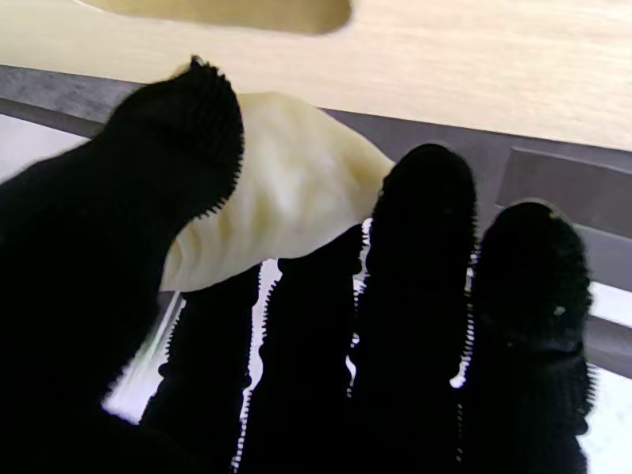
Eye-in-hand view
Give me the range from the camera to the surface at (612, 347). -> 15 in
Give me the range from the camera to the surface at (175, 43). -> 13 in
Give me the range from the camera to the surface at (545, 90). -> 11 in
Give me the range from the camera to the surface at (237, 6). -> 8 in
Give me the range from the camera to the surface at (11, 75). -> 21 in
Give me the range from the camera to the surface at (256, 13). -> 8 in
